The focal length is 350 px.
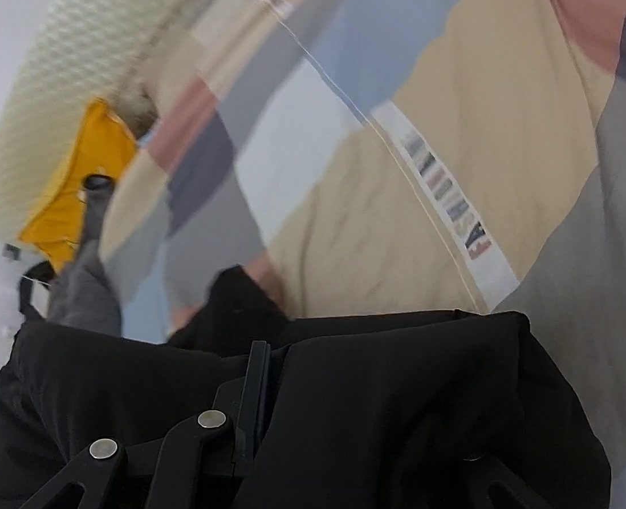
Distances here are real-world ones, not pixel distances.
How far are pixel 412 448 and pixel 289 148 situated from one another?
0.385 m

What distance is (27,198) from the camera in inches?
37.24

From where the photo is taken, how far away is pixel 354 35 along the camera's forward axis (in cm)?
37.2

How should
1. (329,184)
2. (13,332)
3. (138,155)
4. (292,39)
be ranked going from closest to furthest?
(329,184), (292,39), (138,155), (13,332)

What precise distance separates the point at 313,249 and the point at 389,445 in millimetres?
283

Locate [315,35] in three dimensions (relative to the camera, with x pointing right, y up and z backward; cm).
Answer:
(1.0, 30.6, -42.1)

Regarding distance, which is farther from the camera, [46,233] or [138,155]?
[46,233]

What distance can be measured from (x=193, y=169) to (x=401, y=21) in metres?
0.407

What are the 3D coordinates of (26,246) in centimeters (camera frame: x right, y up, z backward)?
(-116.0, 4.1, -107.6)

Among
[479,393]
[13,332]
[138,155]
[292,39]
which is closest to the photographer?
[479,393]

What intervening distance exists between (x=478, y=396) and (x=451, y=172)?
23.1 centimetres

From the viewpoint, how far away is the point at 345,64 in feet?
1.224

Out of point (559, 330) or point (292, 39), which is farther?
point (292, 39)

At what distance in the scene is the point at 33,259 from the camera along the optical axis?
49.22 inches

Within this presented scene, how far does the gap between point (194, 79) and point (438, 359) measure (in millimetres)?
704

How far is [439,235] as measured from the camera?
0.259 m

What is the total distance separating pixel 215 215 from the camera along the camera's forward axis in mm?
483

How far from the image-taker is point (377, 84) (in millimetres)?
345

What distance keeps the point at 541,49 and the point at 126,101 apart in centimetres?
104.7

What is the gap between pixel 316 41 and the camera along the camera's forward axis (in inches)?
16.30

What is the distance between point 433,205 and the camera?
270 millimetres

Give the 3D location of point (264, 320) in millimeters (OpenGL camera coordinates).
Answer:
(-41, -56, -292)

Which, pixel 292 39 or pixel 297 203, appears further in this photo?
pixel 292 39
